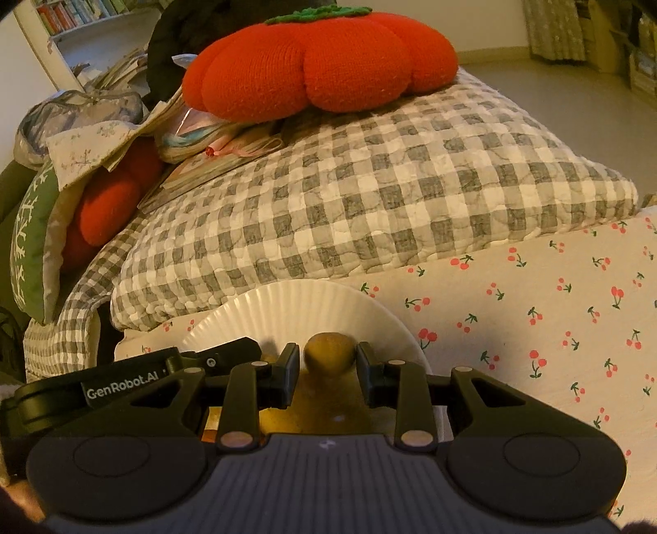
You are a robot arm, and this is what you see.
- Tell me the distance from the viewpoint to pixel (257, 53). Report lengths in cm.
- about 24.6 cm
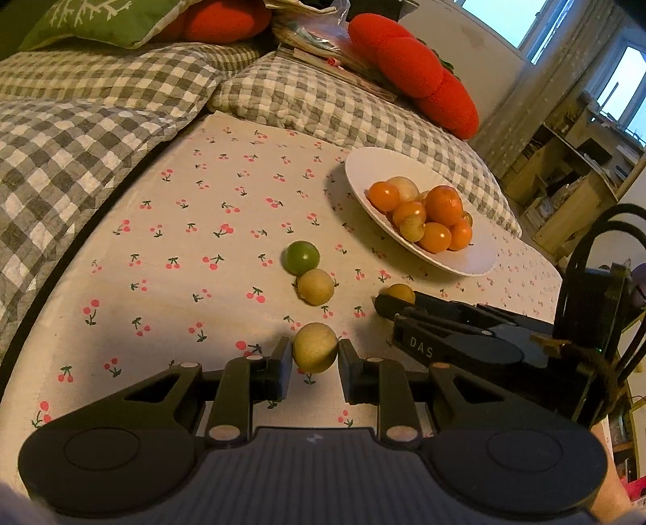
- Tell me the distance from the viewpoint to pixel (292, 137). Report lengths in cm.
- about 37.6 cm
